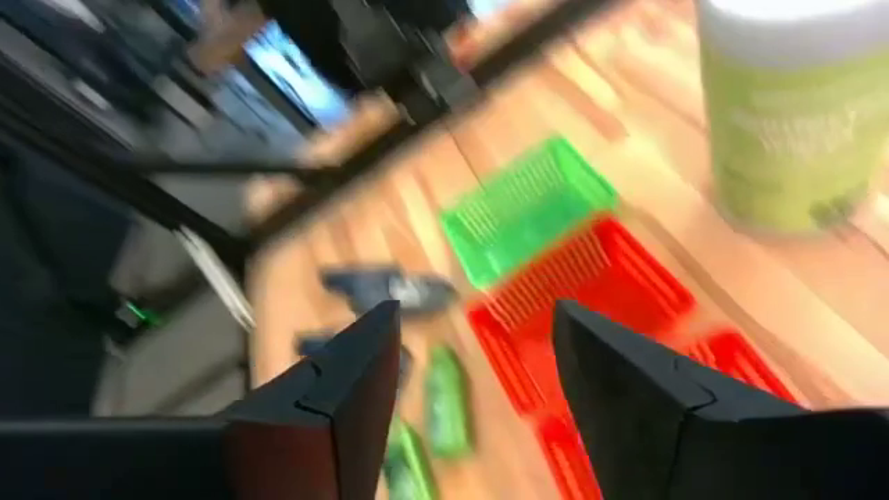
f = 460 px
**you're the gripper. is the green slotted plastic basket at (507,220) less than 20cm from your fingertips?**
No.

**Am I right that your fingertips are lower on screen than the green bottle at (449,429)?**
No.

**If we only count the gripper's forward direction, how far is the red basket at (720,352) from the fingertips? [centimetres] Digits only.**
16.7

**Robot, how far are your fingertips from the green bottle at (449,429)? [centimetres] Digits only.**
31.3

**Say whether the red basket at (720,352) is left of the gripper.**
No.

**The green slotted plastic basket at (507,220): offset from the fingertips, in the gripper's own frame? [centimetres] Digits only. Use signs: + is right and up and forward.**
6.2, -9.2, 38.8

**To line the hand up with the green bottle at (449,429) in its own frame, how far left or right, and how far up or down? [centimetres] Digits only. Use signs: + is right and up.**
-0.4, -22.8

